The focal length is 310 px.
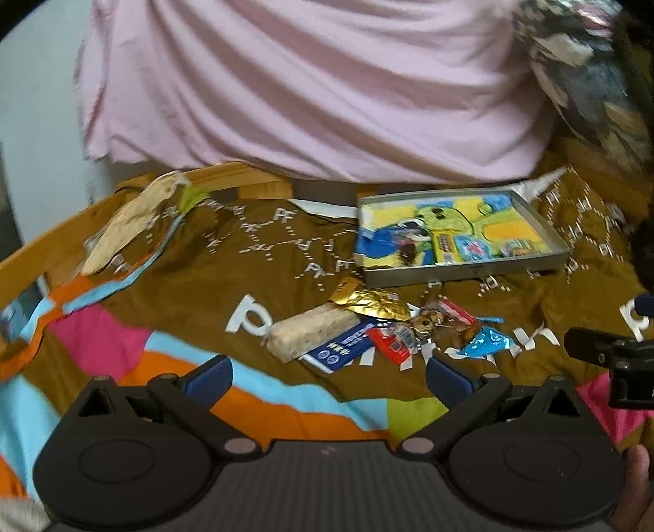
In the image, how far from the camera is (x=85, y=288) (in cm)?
28.2

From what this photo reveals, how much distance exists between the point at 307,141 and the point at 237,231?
235 millimetres

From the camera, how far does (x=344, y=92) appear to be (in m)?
0.535

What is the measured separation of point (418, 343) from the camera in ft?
1.075

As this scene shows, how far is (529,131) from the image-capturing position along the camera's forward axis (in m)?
0.568

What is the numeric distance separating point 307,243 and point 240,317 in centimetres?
23.0

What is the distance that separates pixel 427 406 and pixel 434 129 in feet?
1.895

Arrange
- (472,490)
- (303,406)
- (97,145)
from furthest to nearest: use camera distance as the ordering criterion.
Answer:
(97,145), (303,406), (472,490)

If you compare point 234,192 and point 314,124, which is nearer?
point 314,124

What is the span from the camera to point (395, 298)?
39.8 centimetres

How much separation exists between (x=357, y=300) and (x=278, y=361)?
13.0 cm

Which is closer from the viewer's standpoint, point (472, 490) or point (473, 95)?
point (472, 490)

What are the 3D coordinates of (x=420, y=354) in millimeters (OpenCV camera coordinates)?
(100, 78, 319)

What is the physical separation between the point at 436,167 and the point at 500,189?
0.514ft

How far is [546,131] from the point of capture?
1.844 ft

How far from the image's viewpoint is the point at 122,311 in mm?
286

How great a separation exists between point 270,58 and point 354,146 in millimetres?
258

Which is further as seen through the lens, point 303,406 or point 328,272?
point 328,272

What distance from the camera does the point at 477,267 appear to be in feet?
1.340

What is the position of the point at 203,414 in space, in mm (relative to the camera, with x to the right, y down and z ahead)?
(-34, 35, 71)

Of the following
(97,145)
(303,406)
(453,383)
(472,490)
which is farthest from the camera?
(97,145)

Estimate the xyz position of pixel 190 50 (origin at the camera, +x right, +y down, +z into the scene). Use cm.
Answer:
(-30.0, -50.1, 45.3)

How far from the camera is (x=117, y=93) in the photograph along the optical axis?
0.443 metres
